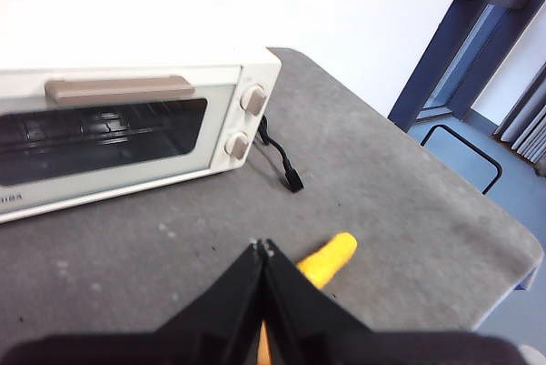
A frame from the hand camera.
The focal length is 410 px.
[request] Estimate how far the oven at [111, 125] sits to the left or right of the gripper tips.
A) 15.7 cm right B) 15.7 cm left
[reply] B
[request] What is the forward (approach-axis) distance from the jaw tips to the oven at [111, 125]?
A) 63.8 cm B) 31.0 cm
[reply] B
